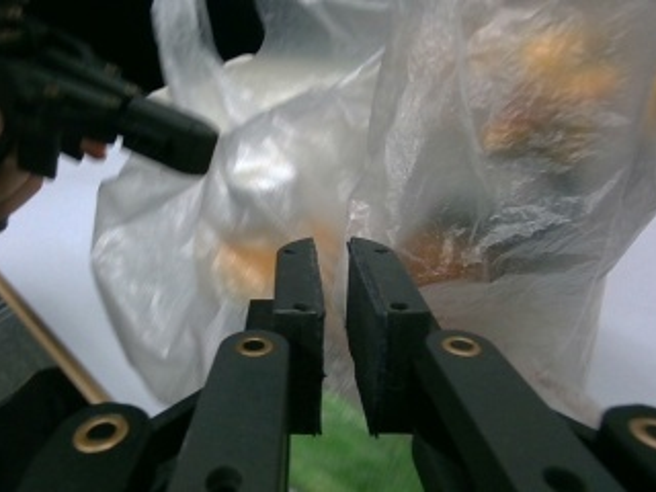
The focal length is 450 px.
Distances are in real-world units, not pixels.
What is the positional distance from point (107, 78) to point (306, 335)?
0.187 metres

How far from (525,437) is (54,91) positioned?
198 millimetres

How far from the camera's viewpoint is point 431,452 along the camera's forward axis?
0.228 ft

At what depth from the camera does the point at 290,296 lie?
8.2 centimetres

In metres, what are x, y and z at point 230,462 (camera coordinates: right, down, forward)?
(-0.011, 0.024, 0.048)

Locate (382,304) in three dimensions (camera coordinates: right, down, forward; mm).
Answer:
(9, 10, 79)

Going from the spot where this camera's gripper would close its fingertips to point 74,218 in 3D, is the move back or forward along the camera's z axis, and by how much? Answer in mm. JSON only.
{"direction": "forward", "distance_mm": 346}

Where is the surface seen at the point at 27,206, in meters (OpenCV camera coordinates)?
(-0.345, -0.046, 0.485)

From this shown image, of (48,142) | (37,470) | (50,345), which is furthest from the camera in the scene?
(50,345)

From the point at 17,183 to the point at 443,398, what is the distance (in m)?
0.232

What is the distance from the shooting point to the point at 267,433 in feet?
0.173

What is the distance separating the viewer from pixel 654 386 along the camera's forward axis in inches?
11.07

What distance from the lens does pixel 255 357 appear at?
0.067 m

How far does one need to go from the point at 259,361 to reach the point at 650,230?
1.414 feet

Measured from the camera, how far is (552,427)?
0.056 metres

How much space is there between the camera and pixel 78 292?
36.9cm

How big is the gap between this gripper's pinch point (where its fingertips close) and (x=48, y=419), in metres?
0.357

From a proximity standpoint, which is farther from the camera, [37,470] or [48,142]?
[48,142]

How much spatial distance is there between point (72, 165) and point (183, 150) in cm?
46.0

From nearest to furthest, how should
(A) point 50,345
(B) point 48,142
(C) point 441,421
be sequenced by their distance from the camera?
(C) point 441,421 < (B) point 48,142 < (A) point 50,345

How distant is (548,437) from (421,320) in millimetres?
27

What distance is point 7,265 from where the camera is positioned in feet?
1.324

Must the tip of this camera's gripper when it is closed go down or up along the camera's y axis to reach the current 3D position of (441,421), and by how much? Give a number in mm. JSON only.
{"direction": "down", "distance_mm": 20}

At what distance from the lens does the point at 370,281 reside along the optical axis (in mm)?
89

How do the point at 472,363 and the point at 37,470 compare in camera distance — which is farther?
the point at 472,363

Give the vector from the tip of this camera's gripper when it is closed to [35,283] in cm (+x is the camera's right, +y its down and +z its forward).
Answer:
(-26.3, 2.8, 26.7)

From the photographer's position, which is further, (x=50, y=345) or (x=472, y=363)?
(x=50, y=345)
